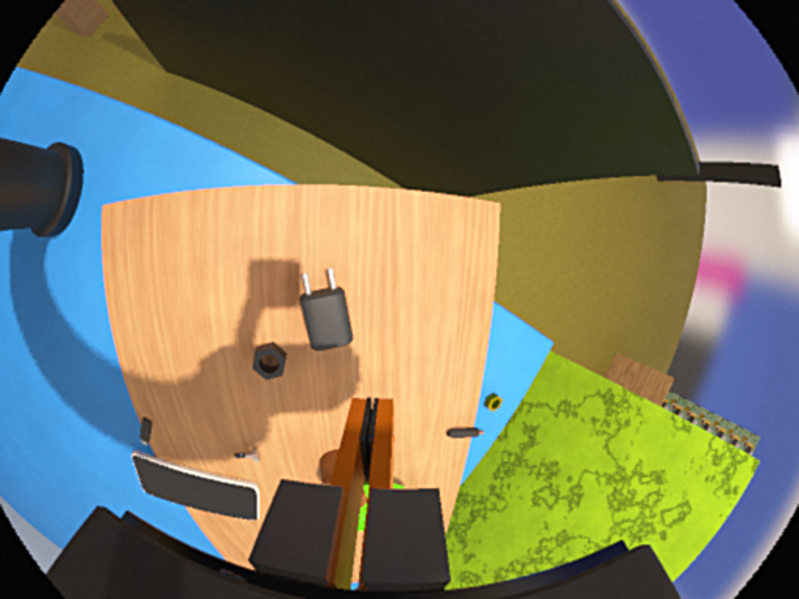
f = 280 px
In gripper-forward terms, how far away is the bolt located at (247, 454) from the tips in centimetres? -> Approximately 8.4 cm.
can u tell if the phone located at (197, 487) is left or right of gripper -> Left.
in my own camera frame should I move up or down so I'm pointing straight at the plug located at (464, 432) -> Down.
